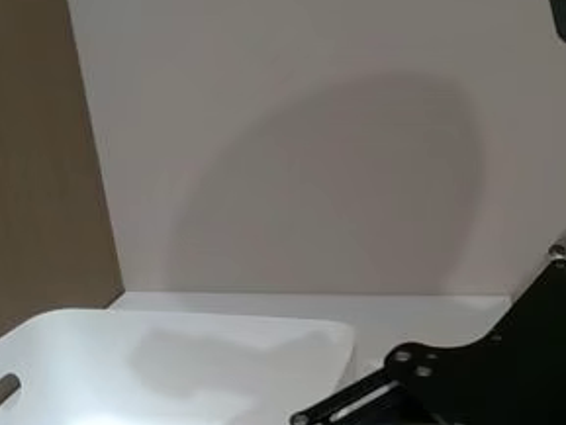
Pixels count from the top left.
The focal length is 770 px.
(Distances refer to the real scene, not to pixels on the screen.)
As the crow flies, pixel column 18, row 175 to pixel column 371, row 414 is 637 millimetres.
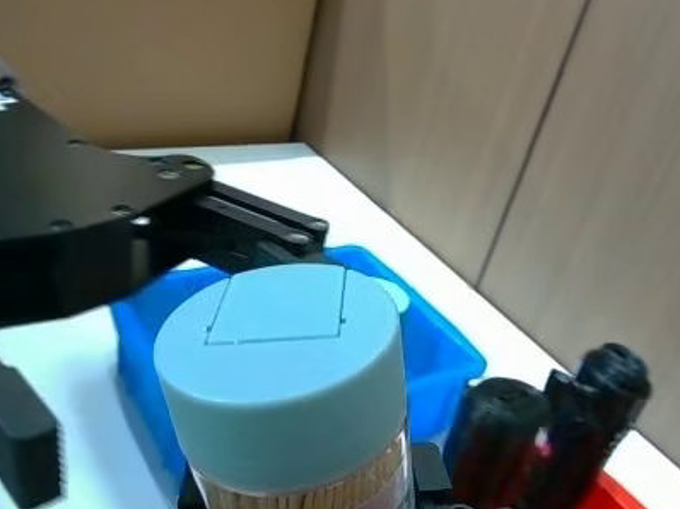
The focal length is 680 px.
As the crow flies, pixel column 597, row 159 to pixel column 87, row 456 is 473 millimetres.
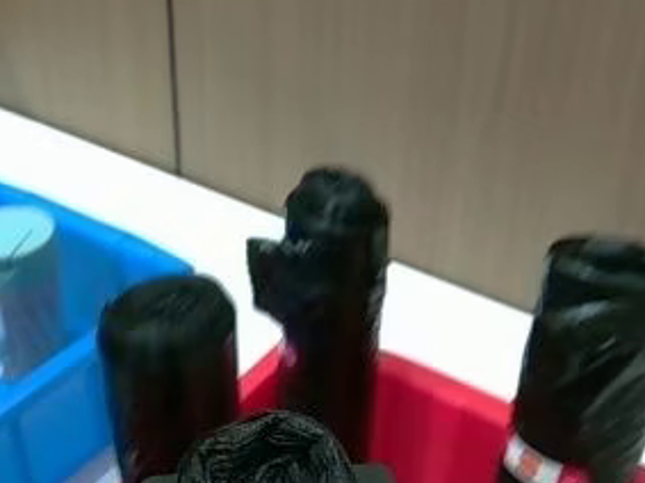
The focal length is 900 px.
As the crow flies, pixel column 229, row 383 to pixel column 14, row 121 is 532 millimetres.
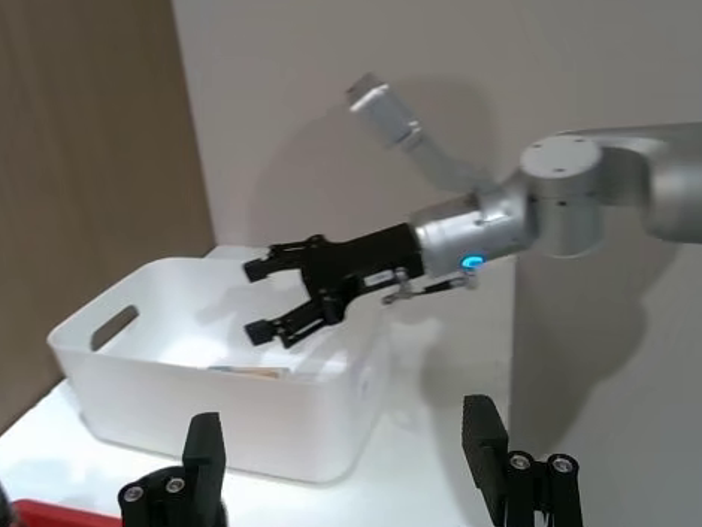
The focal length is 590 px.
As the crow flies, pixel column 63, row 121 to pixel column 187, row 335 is 285 millimetres.
